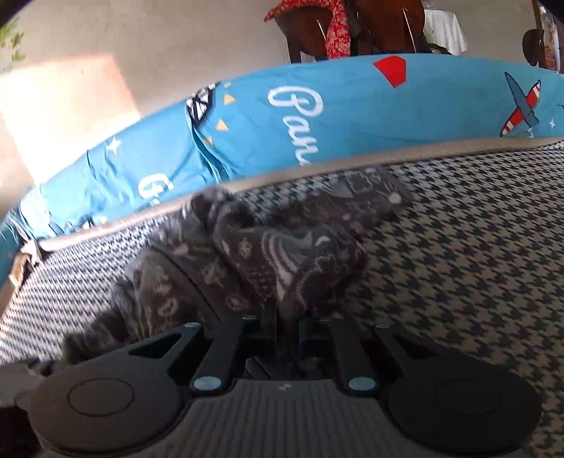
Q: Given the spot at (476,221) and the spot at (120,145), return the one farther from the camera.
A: the spot at (120,145)
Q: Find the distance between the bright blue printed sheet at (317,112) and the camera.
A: 37.0 centimeters
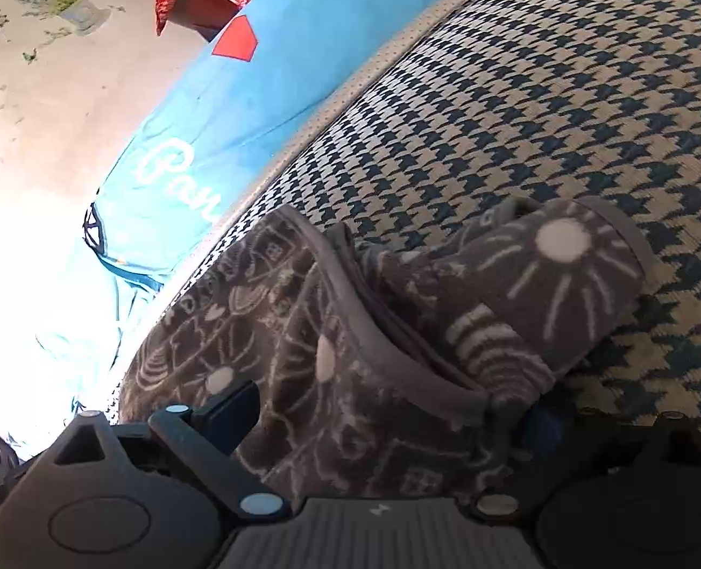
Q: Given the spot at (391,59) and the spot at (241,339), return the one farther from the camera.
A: the spot at (391,59)
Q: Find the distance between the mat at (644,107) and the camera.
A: 14.8 centimeters
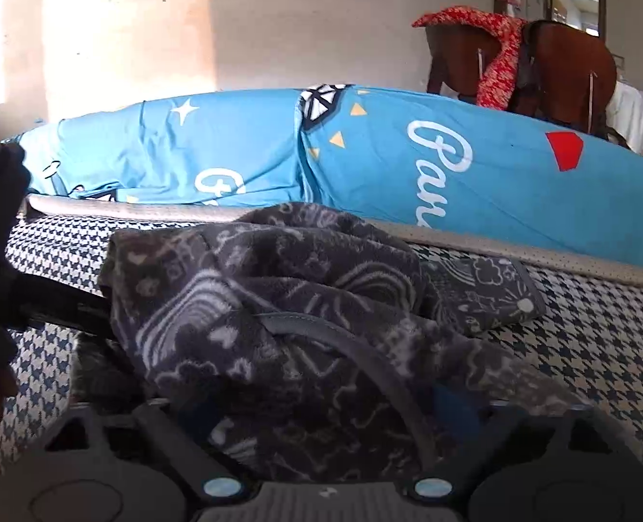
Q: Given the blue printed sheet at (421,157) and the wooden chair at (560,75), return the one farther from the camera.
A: the wooden chair
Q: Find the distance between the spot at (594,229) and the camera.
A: 37.6 centimeters
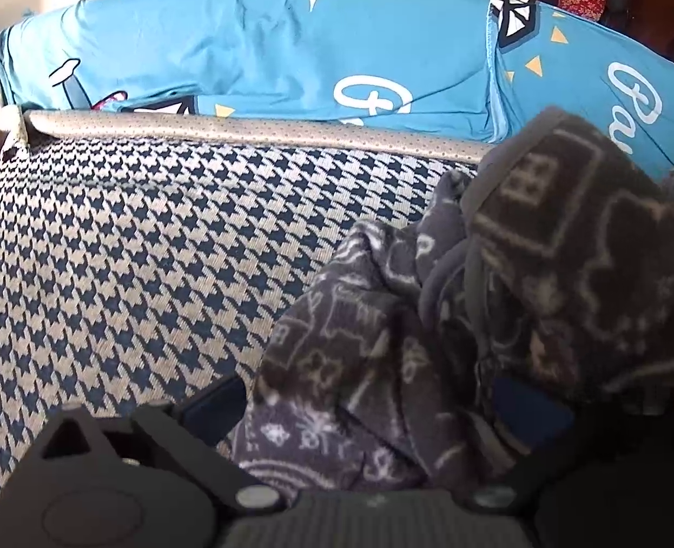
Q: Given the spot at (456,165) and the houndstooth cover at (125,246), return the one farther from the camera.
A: the spot at (456,165)
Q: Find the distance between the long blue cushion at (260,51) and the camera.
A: 36.7 centimeters
